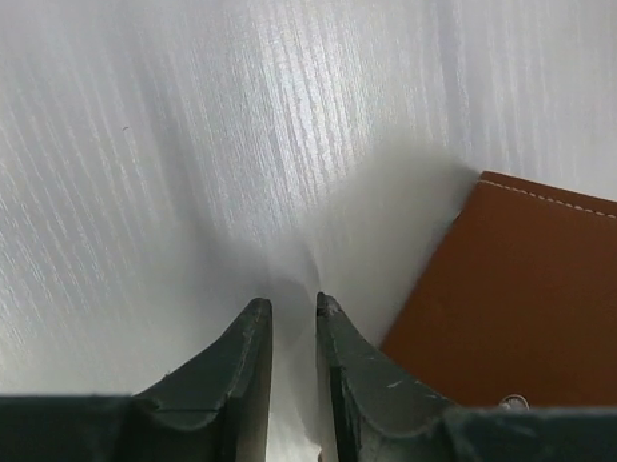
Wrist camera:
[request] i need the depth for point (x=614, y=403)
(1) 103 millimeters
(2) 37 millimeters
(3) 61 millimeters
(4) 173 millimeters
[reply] 1
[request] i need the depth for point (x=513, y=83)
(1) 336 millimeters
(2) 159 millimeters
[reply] 2
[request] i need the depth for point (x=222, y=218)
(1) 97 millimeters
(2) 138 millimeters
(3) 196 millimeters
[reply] 2
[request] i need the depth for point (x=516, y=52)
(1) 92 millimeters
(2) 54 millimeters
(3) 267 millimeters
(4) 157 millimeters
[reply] 4
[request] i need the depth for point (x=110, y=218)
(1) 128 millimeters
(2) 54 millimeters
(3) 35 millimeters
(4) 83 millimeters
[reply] 1
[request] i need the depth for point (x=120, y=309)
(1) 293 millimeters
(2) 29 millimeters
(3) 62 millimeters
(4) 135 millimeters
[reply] 4
